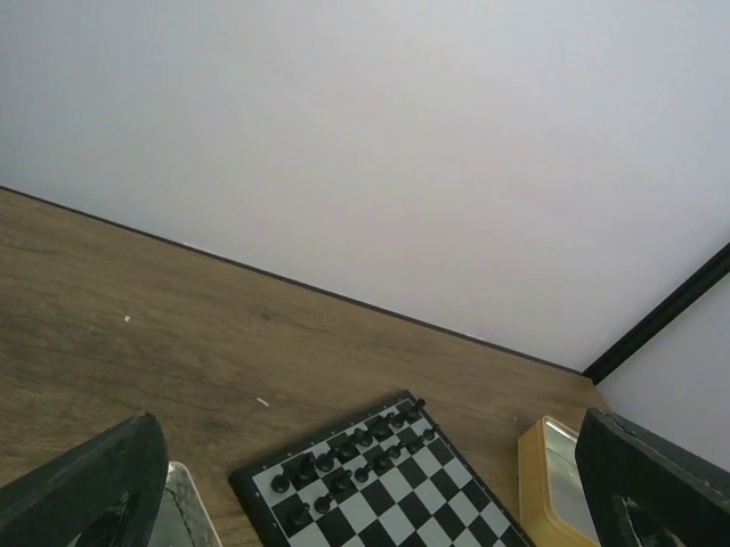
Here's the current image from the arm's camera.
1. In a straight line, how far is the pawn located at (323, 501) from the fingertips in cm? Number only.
38.7
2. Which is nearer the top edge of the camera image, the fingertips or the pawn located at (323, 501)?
the fingertips
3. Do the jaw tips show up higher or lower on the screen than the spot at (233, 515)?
higher
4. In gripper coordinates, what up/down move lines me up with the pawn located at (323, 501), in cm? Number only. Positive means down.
30.9
